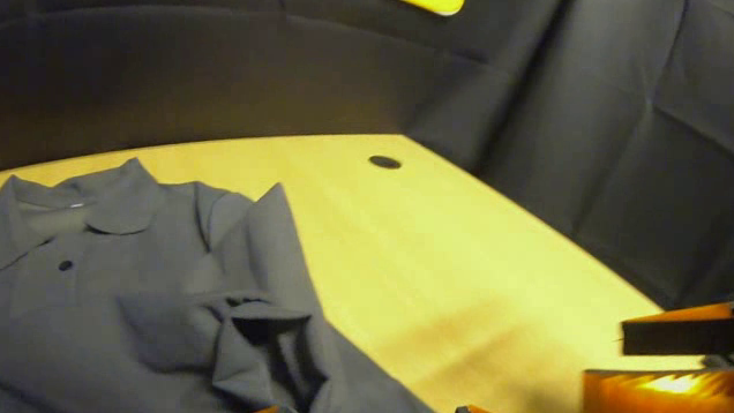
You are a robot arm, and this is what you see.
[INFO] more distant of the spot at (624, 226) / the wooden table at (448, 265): The spot at (624, 226)
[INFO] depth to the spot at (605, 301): 42 centimeters
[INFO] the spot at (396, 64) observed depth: 60 centimeters
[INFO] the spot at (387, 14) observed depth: 51 centimeters
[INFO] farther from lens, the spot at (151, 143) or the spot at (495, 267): The spot at (151, 143)
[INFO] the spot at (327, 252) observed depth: 38 centimeters
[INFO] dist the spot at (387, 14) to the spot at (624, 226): 65 centimeters
